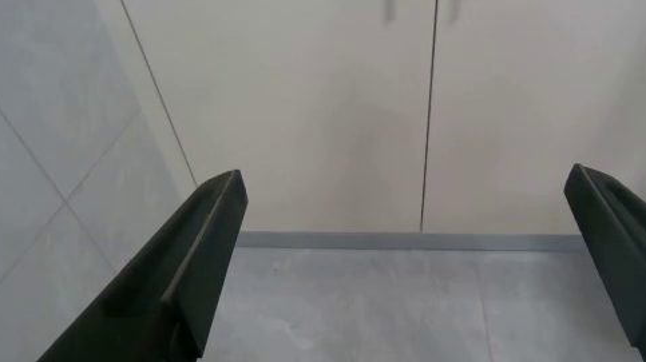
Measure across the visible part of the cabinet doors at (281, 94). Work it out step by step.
Physical size: about 39.7 cm
Endpoints: (161, 94), (428, 94)
Apparent size = 428 - 161 = 267 px
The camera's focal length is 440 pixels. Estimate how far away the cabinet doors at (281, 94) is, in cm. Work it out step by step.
Depth = focal length * physical size / apparent size = 440 * 39.7 / 267 = 65.4 cm
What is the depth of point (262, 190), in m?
0.794
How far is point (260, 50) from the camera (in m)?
0.598
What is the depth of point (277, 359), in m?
0.819
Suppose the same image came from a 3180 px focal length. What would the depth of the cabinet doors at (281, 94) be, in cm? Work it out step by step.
Depth = focal length * physical size / apparent size = 3180 * 39.7 / 267 = 472.8 cm
